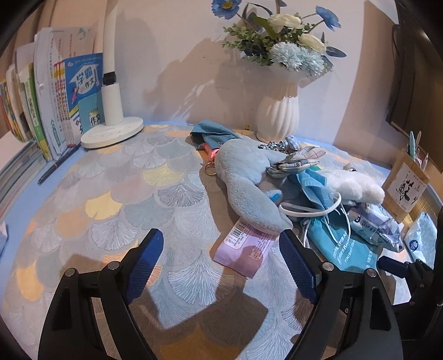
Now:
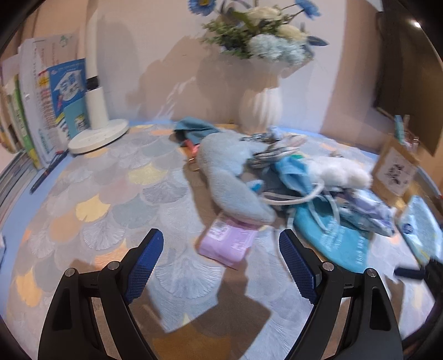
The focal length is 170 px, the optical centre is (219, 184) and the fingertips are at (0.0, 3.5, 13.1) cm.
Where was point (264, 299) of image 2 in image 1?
[275, 309]
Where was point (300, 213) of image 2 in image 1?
[315, 225]
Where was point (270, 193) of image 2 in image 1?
[287, 203]
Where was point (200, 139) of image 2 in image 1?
[219, 144]
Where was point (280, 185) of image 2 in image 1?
[297, 196]
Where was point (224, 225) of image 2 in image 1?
[241, 234]
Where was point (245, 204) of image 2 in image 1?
[264, 214]
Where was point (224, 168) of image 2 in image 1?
[244, 176]
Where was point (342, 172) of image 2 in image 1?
[357, 187]
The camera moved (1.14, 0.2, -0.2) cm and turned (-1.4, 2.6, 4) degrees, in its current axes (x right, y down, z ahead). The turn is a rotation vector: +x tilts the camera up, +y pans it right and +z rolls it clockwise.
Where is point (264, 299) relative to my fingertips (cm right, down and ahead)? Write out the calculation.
Match in image 1: (275, 309)
Lens distortion: too large to triangulate
Depth by eye ≈ 11.5 cm
Right of the camera ≈ 3.7 cm
Down from the camera ≈ 9.6 cm
Offset = (right, down, depth) - fingertips = (3.7, 9.6, 11.5) - (0.0, 3.5, 13.1) = (3.7, 6.1, -1.6) cm
Between the fingers? no
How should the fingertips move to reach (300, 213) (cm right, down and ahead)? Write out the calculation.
Match in image 1: (315, 225)
Lens distortion: too large to triangulate
Depth by eye ≈ 16.5 cm
Right of the camera ≈ 8.6 cm
Down from the camera ≈ 3.1 cm
Offset = (right, down, depth) - fingertips = (8.6, 3.1, 16.5) - (0.0, 3.5, 13.1) = (8.6, -0.4, 3.4) cm
Between the fingers? no
